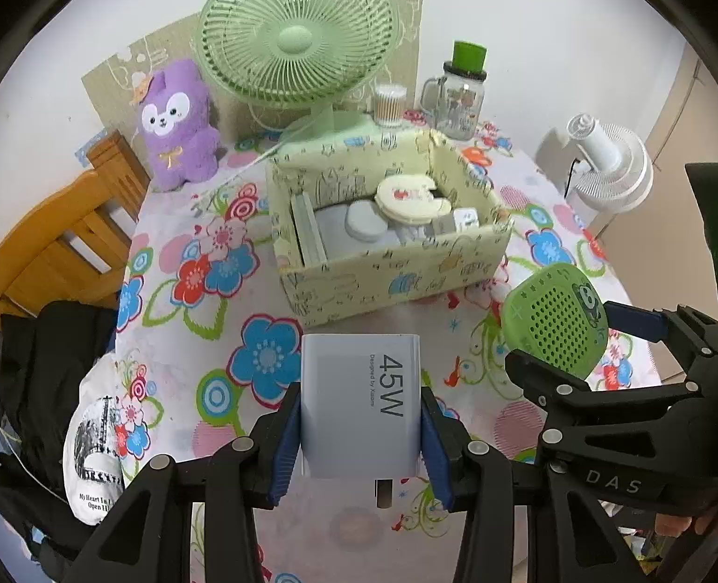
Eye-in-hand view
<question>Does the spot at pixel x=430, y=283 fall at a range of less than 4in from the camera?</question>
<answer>nope</answer>
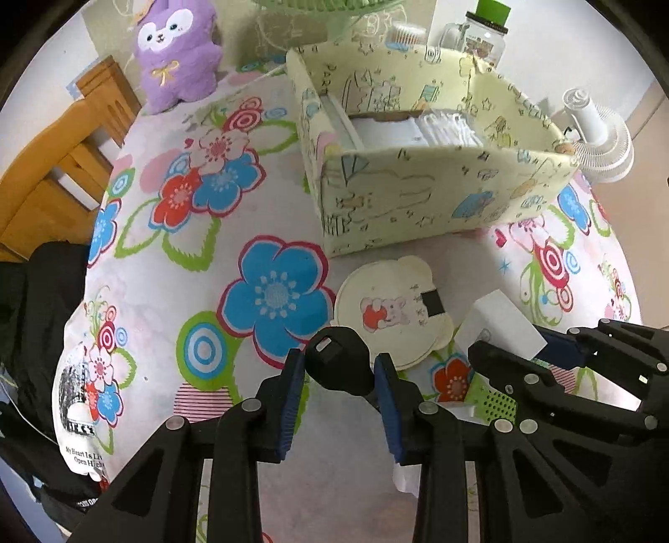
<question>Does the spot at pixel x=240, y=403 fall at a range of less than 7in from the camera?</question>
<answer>yep</answer>
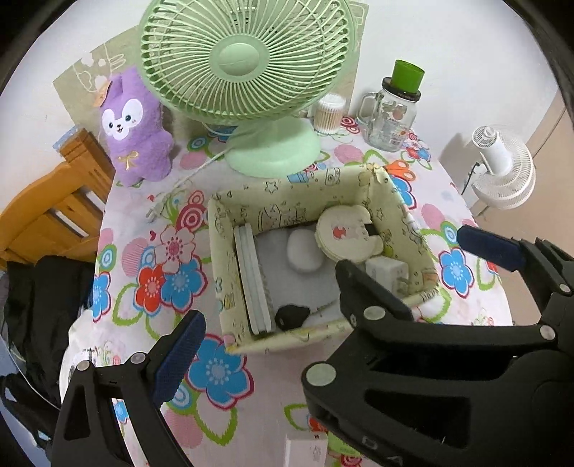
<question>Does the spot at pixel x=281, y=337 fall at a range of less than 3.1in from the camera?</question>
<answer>nope</answer>
